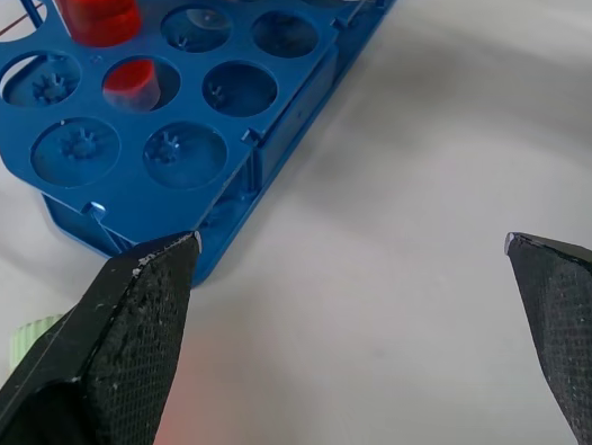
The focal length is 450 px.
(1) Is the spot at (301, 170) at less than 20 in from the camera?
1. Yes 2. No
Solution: 1
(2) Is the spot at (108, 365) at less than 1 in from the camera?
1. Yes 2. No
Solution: 2
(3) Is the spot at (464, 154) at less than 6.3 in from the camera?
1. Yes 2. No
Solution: 2
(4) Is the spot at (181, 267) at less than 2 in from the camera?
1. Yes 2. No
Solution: 2
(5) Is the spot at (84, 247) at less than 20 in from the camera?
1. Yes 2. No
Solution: 1
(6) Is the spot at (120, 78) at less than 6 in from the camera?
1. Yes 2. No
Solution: 2
